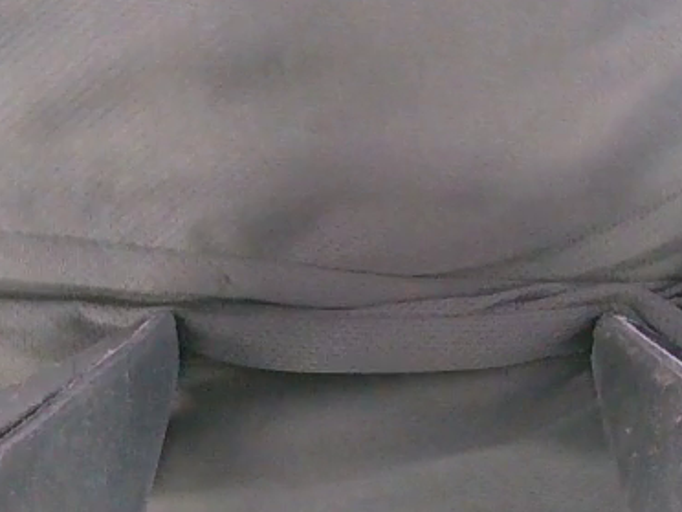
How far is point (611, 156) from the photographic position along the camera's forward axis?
13.5 cm

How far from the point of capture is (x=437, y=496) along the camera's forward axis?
6.16 inches

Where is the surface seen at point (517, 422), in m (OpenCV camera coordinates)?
(0.038, 0.036, 0.154)

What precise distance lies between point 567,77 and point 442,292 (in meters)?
0.048

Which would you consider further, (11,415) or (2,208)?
(2,208)

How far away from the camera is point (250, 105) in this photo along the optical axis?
13.6 centimetres

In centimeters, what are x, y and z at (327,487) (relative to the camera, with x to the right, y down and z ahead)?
(-0.3, 5.0, 15.6)

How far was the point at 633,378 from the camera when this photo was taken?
0.122m

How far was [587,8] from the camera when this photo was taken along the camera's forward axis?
129mm

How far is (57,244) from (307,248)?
49mm

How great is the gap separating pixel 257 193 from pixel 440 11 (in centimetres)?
4.8

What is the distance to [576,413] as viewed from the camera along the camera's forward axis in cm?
15.3

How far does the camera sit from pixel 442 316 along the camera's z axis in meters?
0.144

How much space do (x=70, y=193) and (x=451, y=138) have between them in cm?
7.4

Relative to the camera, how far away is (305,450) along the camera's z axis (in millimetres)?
155

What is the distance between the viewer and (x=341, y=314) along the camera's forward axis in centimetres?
14.6

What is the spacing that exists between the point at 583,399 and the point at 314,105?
0.275ft

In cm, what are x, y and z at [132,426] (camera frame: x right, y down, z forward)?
(-3.5, 2.9, 12.6)

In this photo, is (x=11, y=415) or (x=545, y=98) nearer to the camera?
(x=11, y=415)

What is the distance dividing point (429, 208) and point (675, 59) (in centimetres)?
5.4
